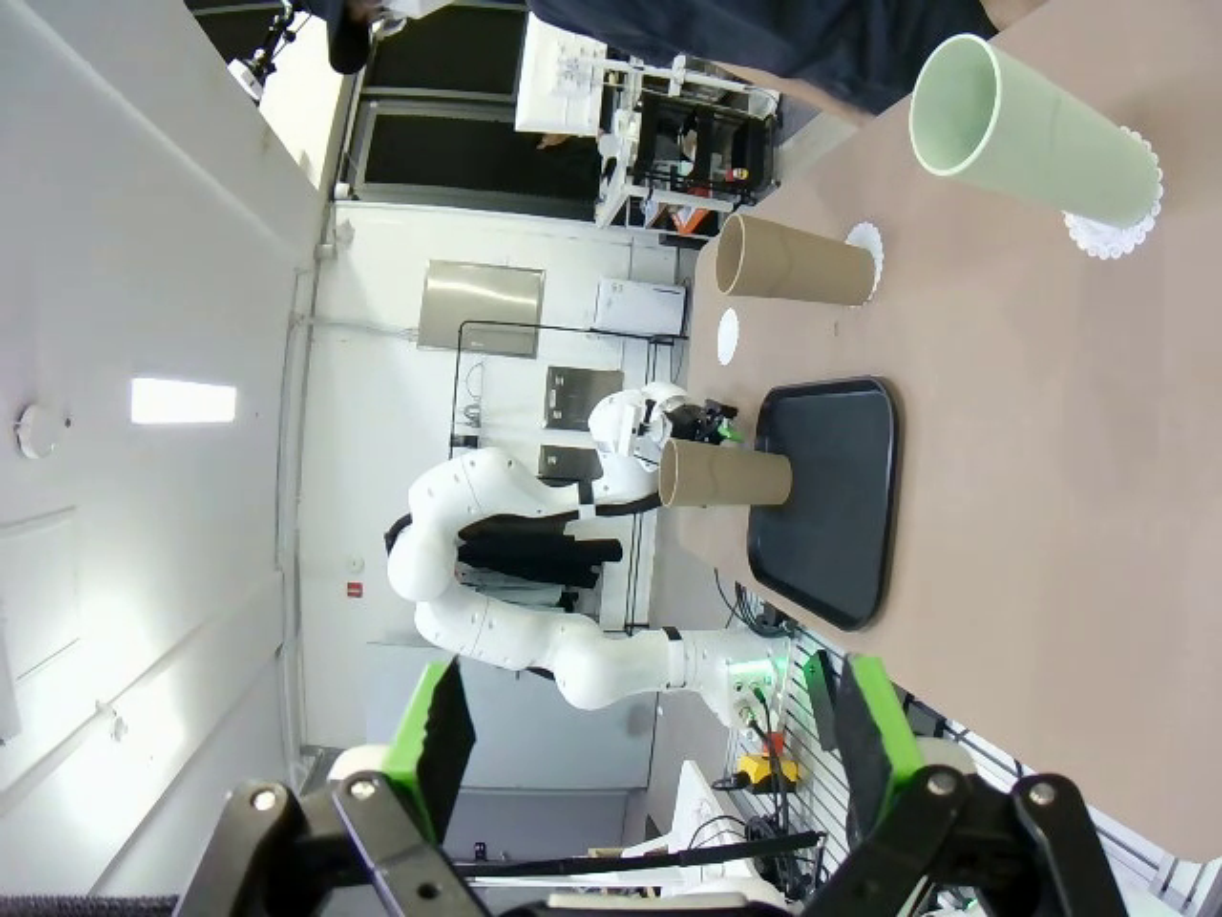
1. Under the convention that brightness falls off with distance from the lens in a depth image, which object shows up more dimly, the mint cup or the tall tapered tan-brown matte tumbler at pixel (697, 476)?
the tall tapered tan-brown matte tumbler
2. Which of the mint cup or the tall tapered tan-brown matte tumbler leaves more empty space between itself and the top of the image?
the tall tapered tan-brown matte tumbler
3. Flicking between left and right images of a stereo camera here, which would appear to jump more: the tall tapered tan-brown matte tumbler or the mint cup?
the mint cup
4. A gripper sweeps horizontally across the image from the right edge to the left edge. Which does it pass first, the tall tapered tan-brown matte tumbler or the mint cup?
the mint cup
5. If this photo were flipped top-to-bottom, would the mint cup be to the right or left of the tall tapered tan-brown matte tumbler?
right
